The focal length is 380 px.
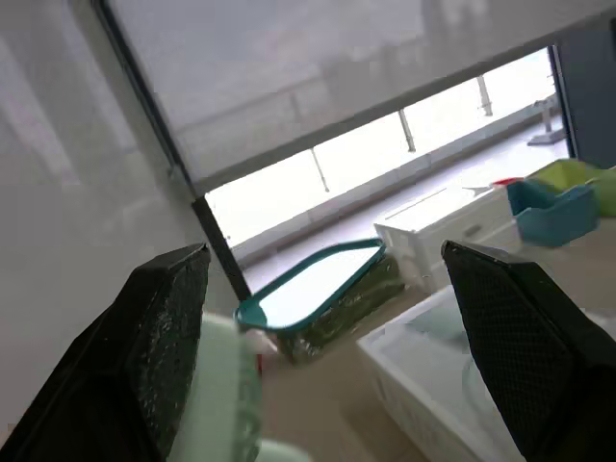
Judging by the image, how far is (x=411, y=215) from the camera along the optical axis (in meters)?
0.59

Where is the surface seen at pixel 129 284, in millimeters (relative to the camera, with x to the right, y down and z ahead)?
(-33, 10, 69)

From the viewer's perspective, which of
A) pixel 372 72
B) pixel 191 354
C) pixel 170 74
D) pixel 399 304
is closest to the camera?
pixel 191 354

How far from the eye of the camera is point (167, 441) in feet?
0.23

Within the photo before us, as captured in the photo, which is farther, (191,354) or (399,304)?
(399,304)

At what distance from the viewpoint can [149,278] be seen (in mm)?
70

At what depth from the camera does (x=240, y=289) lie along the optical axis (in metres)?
0.76

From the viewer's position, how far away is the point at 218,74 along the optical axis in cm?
71.7

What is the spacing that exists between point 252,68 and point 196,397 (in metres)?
0.75

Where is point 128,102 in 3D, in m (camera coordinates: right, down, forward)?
(-0.316, -0.220, 0.654)

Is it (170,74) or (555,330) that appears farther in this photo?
(170,74)

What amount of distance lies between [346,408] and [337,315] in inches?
5.63

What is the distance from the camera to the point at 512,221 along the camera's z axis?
56.3cm

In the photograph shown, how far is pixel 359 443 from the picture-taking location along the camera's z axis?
0.36 meters

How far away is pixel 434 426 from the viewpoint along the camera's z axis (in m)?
0.27

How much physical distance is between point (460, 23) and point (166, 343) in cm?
105.4

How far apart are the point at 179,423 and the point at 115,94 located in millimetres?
703

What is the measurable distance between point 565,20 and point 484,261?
127.1cm

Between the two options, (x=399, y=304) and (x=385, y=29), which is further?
(x=385, y=29)

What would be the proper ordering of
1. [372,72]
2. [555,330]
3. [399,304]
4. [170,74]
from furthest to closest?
[372,72] > [170,74] > [399,304] > [555,330]

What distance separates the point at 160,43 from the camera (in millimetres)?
673

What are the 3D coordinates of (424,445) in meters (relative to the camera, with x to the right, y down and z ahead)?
(0.094, 0.177, 0.305)

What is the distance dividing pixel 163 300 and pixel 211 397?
0.04 meters
